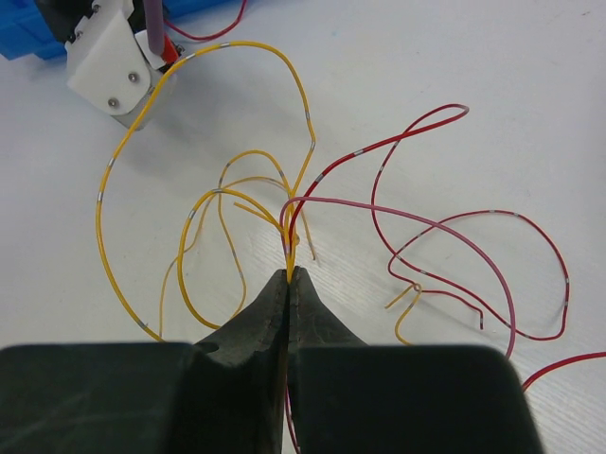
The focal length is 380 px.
Of the spot at pixel 108,274 and the spot at pixel 511,228, the one sitting further away is the spot at pixel 108,274.
Checking the spot at pixel 363,234 against the spot at pixel 234,59, the farther from the camera turns out to be the spot at pixel 234,59.
The estimated depth of the spot at pixel 237,301 from the camera is 254 mm.
The spot at pixel 108,274 and the spot at pixel 511,228 are 285 mm apart.
